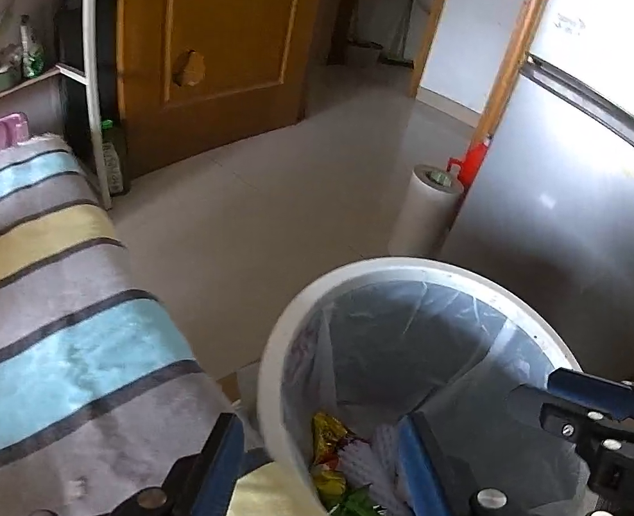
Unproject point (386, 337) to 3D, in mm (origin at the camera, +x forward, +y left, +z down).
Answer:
(334, -61, 68)

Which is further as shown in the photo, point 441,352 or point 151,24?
point 151,24

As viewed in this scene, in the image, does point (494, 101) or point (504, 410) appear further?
point (494, 101)

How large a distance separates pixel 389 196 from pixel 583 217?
0.811 m

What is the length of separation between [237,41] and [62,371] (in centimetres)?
128.6

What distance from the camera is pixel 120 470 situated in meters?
0.118

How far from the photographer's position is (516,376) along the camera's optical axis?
0.948ft

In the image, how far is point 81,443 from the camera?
12.2 centimetres

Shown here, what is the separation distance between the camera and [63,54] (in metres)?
0.884

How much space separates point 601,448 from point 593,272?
23.85 inches

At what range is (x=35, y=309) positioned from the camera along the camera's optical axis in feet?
0.535

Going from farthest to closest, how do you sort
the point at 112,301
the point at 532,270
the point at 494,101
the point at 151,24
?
the point at 494,101 > the point at 151,24 > the point at 532,270 > the point at 112,301

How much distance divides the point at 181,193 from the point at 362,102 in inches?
52.35

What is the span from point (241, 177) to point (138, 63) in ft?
1.634

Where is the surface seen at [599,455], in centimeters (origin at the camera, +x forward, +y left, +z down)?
(9.7, -9.9, 6.3)

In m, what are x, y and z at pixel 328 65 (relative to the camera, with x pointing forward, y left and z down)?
(2.639, -0.078, -1.406)

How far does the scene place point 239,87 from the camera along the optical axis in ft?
4.232

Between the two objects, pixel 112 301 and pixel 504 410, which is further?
pixel 504 410

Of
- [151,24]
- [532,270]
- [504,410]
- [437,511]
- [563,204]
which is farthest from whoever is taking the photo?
[151,24]

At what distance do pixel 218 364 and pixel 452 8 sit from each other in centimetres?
233.4

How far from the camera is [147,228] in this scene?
0.994 metres

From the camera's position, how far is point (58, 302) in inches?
6.66

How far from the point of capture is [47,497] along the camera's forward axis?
10.2 centimetres
